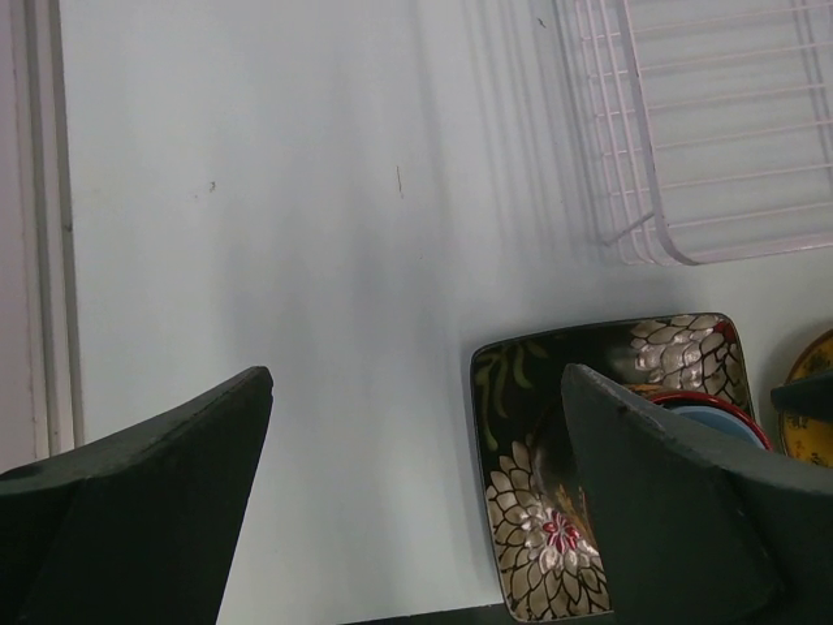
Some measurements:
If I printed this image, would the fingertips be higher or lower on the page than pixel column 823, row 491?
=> The fingertips are higher in the image.
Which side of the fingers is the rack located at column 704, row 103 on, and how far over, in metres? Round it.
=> Laterally, the rack located at column 704, row 103 lies away from the gripper tips by 0.22 metres to the right.
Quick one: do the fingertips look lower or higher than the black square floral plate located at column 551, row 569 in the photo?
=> The fingertips are higher in the photo.
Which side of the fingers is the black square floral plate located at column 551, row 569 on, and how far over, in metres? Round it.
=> Laterally, the black square floral plate located at column 551, row 569 lies away from the gripper tips by 0.09 metres to the right.
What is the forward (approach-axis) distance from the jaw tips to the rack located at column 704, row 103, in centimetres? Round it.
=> Along the tool axis, the rack located at column 704, row 103 sits beyond the tool tip by 30 centimetres.
